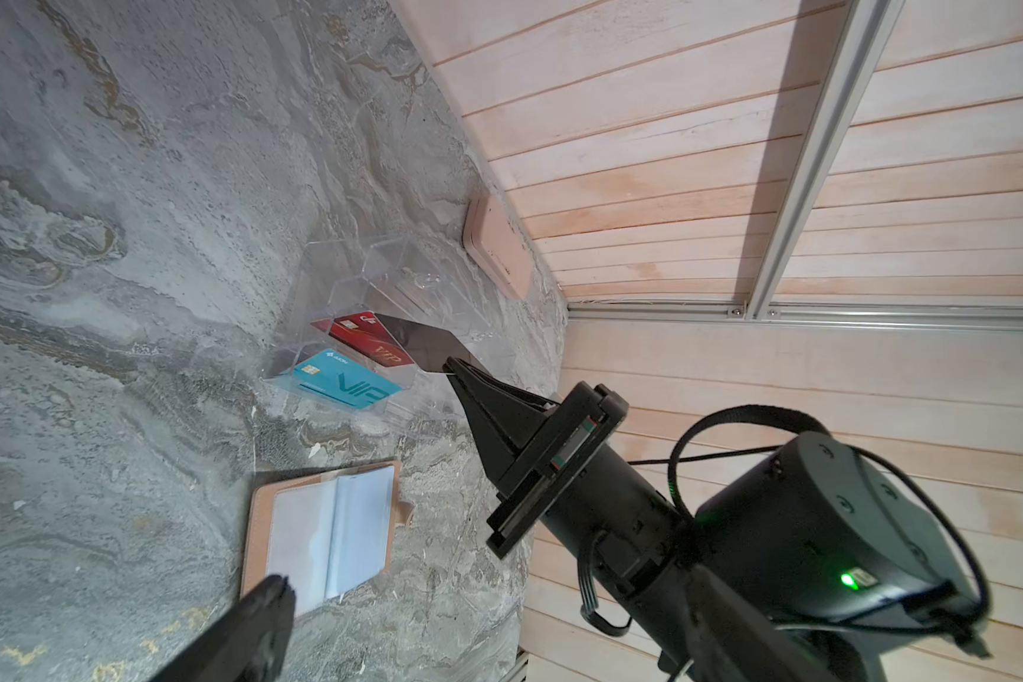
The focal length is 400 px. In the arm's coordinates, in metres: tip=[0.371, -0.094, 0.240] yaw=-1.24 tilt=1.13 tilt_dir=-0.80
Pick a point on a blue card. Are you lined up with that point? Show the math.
Blue card: pixel (328, 374)
Spot straight below the gripper: (89, 457)
Gap right in the image ≈ 0.122 m
Gap up in the image ≈ 0.029 m
Image right, in the arm's axes = (cos(yaw), sin(yaw)) = (cos(-1.24), sin(-1.24)) = (0.325, -0.946)
Image up, in the arm's axes = (-sin(yaw), cos(yaw)) = (0.946, 0.325)
Move = gap right × image right + gap up × image up = 0.122 × (0.325, -0.946) + 0.029 × (0.946, 0.325) = (0.067, -0.106) m
Goal = tip + move = (0.371, -0.094) + (0.067, -0.106) = (0.438, -0.200) m
Distance to move = √(0.067² + (-0.106)²) = 0.125 m
Lined up (within 0.02 m)? 0.125 ≥ 0.02, so no
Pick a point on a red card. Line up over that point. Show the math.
Red card: pixel (356, 330)
Spot straight below the gripper: (89, 457)
Gap right in the image ≈ 0.128 m
Gap up in the image ≈ 0.059 m
Image right, in the arm's axes = (cos(yaw), sin(yaw)) = (cos(-1.24), sin(-1.24)) = (0.325, -0.946)
Image up, in the arm's axes = (-sin(yaw), cos(yaw)) = (0.946, 0.325)
Move = gap right × image right + gap up × image up = 0.128 × (0.325, -0.946) + 0.059 × (0.946, 0.325) = (0.097, -0.102) m
Goal = tip + move = (0.371, -0.094) + (0.097, -0.102) = (0.468, -0.196) m
Distance to move = √(0.097² + (-0.102)²) = 0.141 m
Already lined up (within 0.02 m)? 0.141 ≥ 0.02, so no
